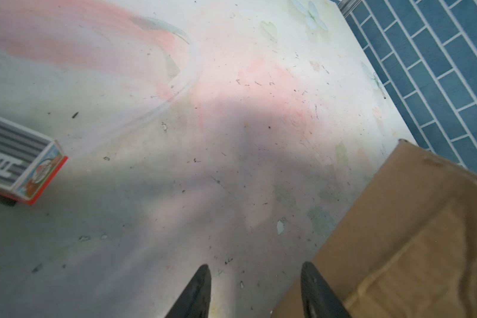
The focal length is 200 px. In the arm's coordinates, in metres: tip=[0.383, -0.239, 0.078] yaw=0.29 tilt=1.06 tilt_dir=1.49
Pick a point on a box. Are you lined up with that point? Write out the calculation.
Box: at (22, 157)
Spot straight below the gripper: (200, 272)
Offset right in the picture ≈ -0.101 m
Offset up in the picture ≈ 0.044 m
Picture right, in the arm's axes = (cos(yaw), sin(yaw)) = (cos(0.29), sin(0.29)) = (0.958, 0.286)
Picture up, in the arm's axes = (-sin(yaw), cos(yaw)) = (-0.286, 0.958)
Move = offset right × picture right + offset up × picture up = -0.101 × (0.958, 0.286) + 0.044 × (-0.286, 0.958) = (-0.109, 0.013) m
Target = tip + move = (0.383, -0.239) + (-0.109, 0.013) = (0.274, -0.226) m
Length of the move = √((-0.109)² + 0.013²) = 0.110 m
Lined up (within 0.02 m)? 0.110 ≥ 0.02, so no
